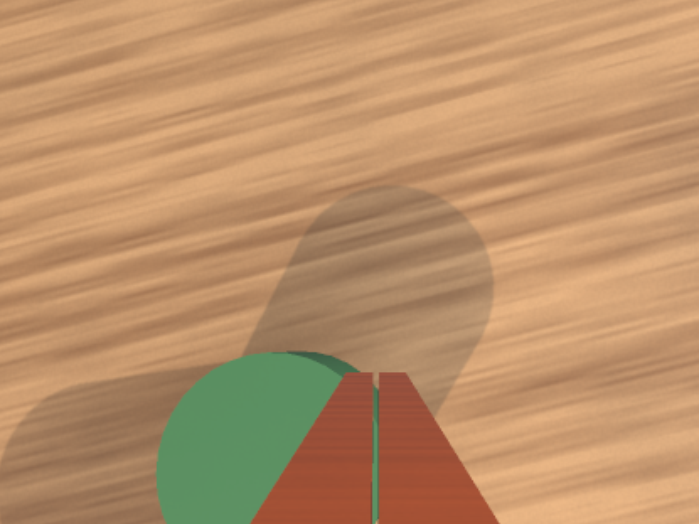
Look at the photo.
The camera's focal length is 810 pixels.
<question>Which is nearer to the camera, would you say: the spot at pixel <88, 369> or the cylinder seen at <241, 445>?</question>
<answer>cylinder seen at <241, 445></answer>
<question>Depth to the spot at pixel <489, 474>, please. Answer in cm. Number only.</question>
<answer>18</answer>
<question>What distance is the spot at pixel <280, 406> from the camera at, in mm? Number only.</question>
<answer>159</answer>
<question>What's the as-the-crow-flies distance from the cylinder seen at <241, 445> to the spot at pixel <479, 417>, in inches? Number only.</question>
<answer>2</answer>
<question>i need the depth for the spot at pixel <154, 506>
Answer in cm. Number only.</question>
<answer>19</answer>
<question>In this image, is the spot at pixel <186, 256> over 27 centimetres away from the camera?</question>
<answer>No</answer>
